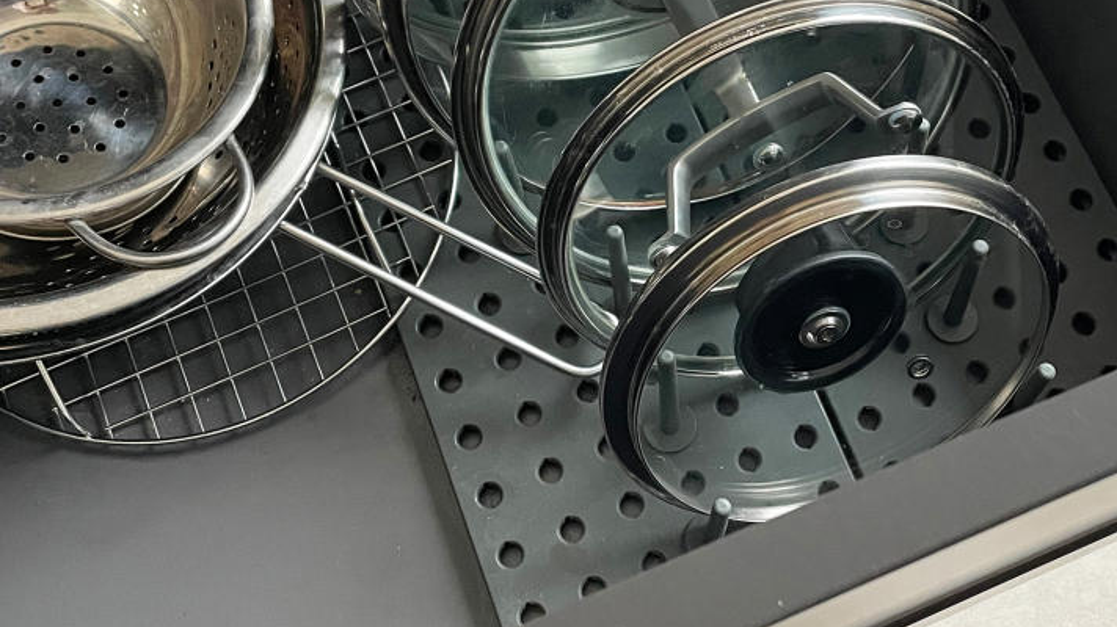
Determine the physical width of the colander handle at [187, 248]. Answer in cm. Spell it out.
seven centimetres
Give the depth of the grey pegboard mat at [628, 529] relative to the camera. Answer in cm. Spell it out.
one hundred fifteen centimetres
